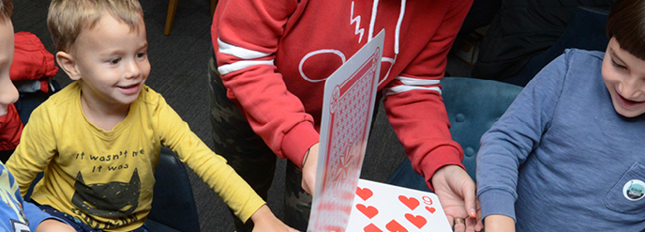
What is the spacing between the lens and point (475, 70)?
10.0 ft

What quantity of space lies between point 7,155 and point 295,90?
956mm

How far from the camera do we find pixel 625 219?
1306 millimetres

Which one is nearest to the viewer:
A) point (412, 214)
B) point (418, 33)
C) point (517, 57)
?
point (412, 214)

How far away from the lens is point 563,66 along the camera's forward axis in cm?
137

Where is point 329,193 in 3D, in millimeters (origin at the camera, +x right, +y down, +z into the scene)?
(9, 106, 855)

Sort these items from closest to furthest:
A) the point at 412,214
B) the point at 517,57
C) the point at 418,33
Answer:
the point at 412,214, the point at 418,33, the point at 517,57

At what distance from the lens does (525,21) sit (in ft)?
9.21

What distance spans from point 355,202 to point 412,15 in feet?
1.40

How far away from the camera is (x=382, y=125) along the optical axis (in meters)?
3.19

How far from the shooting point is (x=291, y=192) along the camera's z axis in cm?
165

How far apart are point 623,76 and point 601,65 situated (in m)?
0.11

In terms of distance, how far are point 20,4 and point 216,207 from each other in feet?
7.83

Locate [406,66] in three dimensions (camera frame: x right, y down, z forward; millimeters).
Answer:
(180, -107, 1362)

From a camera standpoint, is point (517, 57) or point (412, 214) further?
point (517, 57)

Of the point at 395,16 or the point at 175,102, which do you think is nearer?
the point at 395,16

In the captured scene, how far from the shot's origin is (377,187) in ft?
3.68

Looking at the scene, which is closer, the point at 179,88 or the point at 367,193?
the point at 367,193

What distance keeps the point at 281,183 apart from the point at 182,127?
1.26 meters

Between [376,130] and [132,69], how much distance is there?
1963mm

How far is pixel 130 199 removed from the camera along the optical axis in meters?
1.40

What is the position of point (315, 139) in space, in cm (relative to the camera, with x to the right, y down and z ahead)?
(-1, 4, 114)

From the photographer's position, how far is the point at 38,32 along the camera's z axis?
3610mm
